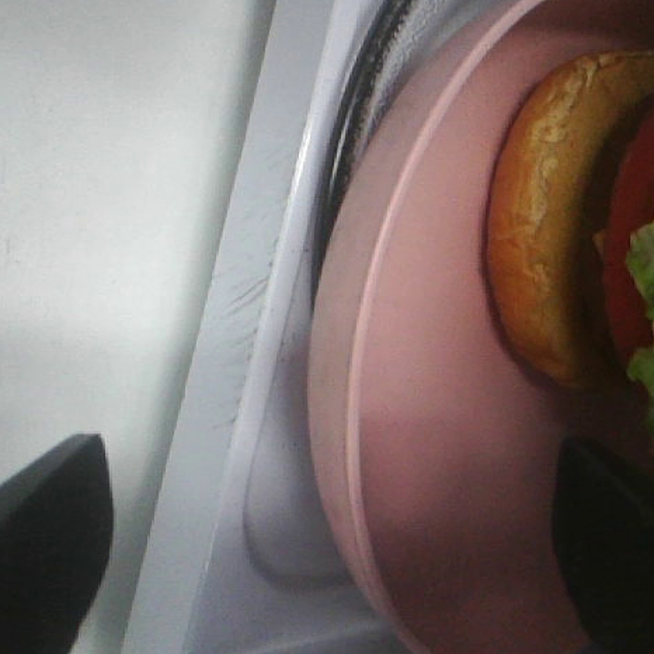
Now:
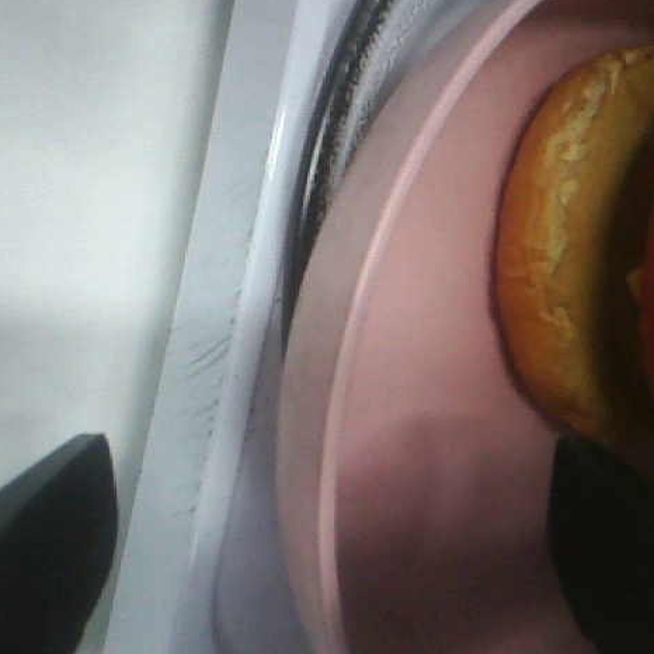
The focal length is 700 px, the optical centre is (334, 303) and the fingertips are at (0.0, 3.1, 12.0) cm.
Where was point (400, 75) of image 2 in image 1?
[414, 66]
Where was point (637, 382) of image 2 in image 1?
[601, 332]
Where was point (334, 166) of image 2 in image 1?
[359, 139]
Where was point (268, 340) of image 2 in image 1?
[300, 283]
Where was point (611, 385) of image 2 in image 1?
[579, 334]
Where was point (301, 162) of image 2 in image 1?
[332, 134]
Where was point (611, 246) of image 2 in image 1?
[583, 215]
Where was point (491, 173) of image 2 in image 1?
[486, 152]
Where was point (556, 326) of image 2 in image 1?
[535, 280]
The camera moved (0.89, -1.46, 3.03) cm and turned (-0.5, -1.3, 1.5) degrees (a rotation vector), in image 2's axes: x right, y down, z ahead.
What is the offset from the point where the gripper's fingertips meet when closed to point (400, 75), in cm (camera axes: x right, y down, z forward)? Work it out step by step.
In image 1: (414, 66)
Lens distortion: small
Corrected for the turn = (414, 66) rotated by (0.5, 1.3, -1.5) degrees = (424, 56)
Shift in x = 424 − 400 = 24 px
Pixels from centre = 424 − 334 = 90 px
Depth = (focal length × move right − pixels from centre × move ahead) ÷ shift = (700 × 0.89 − 90 × 3.03) ÷ 24 = (623 − 272.7) ÷ 24 = 350.3 ÷ 24 = 14.6 cm
Right of the camera = (x − centre x) × depth ÷ focal length = (400 − 334) × 14.6 ÷ 700 = 1.4 cm
Down from the camera = (y − centre y) × depth ÷ focal length = (75 − 303) × 14.6 ÷ 700 = -4.8 cm
From the fingertips = (right, down, depth) − fingertips = (1.4, -4.8, 14.6) − (0.0, 3.1, 12.0) = (1.4, -7.9, 2.6) cm
Between the fingers? no
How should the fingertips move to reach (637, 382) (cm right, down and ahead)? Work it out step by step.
In image 1: (601, 332)
Lens distortion: small
Corrected for the turn = (601, 332) rotated by (0.5, 1.3, -1.5) degrees = (620, 319)
Shift in y = 319 − 382 = -63 px
Pixels from centre = 319 − 303 = 16 px
Depth = (focal length × move down − pixels from centre × move ahead) ÷ shift = (700 × (-1.46) − 16 × 3.03) ÷ (-63) = (-1022 − 48.48) ÷ (-63) = -1070.48 ÷ (-63) = 17.0 cm
Right of the camera = (x − centre x) × depth ÷ focal length = (637 − 334) × 17.0 ÷ 700 = 7.4 cm
Down from the camera = (y − centre y) × depth ÷ focal length = (382 − 303) × 17.0 ÷ 700 = 1.9 cm
From the fingertips = (right, down, depth) − fingertips = (7.4, 1.9, 17.0) − (0.0, 3.1, 12.0) = (7.4, -1.2, 5.0) cm
Between the fingers? no
